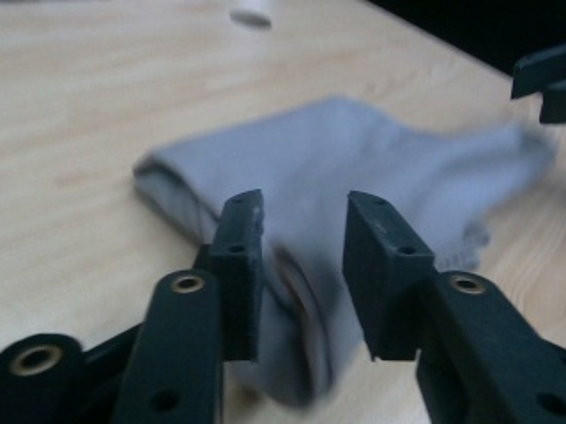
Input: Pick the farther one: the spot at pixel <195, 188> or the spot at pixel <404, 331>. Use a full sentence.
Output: Seen from the camera, of the spot at pixel <195, 188> and the spot at pixel <404, 331> the further one is the spot at pixel <195, 188>.
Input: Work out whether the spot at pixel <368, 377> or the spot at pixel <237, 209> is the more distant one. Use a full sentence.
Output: Of the spot at pixel <368, 377> and the spot at pixel <237, 209>, the one with the larger depth is the spot at pixel <368, 377>.
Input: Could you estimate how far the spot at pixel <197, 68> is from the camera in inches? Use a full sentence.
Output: The spot at pixel <197, 68> is at a depth of 13.3 inches.
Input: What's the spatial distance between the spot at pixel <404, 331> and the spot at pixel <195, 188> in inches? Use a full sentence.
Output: The real-world distance between the spot at pixel <404, 331> and the spot at pixel <195, 188> is approximately 5.9 inches.
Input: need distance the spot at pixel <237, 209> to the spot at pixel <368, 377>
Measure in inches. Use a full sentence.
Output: The real-world distance between the spot at pixel <237, 209> and the spot at pixel <368, 377> is approximately 4.8 inches.
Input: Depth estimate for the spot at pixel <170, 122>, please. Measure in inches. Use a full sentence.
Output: From where the picture was taken, the spot at pixel <170, 122> is about 10.8 inches away.
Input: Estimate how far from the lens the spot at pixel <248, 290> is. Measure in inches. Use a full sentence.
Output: Relative to the camera, the spot at pixel <248, 290> sits at a depth of 3.1 inches.
